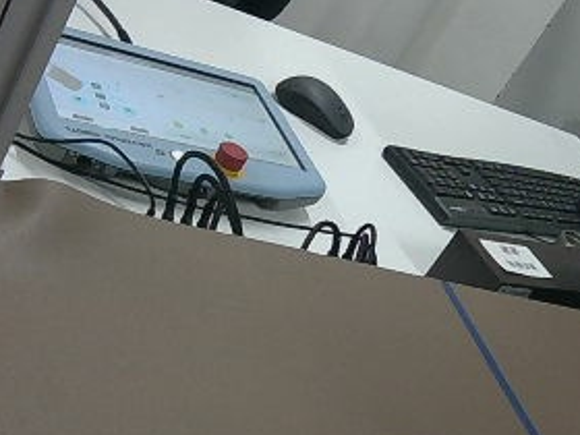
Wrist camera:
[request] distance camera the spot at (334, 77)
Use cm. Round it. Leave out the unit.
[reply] 134
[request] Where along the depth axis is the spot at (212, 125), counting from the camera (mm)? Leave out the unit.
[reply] 959
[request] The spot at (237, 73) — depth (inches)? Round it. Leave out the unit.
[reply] 43
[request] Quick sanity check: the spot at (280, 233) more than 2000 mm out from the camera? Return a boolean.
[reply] False
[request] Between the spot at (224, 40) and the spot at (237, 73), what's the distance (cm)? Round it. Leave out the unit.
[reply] 17
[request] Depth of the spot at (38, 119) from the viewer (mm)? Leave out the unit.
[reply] 818
